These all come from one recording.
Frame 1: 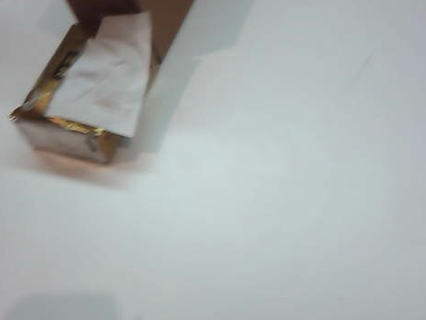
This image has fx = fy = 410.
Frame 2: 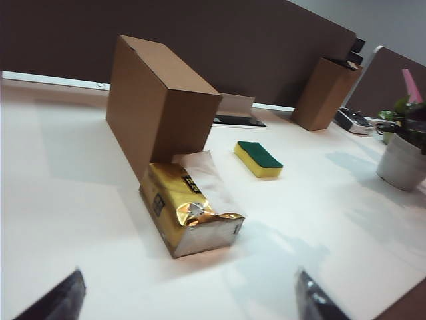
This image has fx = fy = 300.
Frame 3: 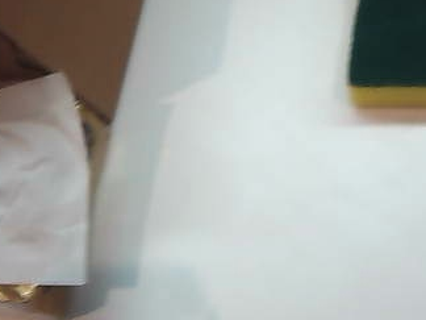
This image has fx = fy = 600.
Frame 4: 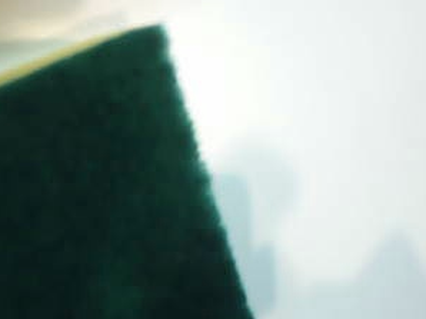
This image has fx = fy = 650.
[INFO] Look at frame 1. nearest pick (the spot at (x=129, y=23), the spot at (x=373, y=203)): the spot at (x=373, y=203)
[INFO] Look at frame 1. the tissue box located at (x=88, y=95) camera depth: 403 mm
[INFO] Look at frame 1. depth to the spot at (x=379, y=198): 362 mm
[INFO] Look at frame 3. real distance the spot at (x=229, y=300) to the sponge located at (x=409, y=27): 198 mm
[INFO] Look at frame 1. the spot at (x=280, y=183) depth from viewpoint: 384 mm
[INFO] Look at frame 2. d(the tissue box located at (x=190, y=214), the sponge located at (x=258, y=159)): 321 mm
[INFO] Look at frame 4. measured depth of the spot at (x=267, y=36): 182 mm
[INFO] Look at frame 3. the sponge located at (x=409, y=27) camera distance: 358 mm
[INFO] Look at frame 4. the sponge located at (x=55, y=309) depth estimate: 109 mm
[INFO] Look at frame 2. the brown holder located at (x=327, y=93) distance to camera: 1030 mm
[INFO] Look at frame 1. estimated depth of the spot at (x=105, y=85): 408 mm
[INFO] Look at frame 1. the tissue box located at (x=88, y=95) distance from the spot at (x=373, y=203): 281 mm
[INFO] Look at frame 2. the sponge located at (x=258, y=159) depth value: 668 mm
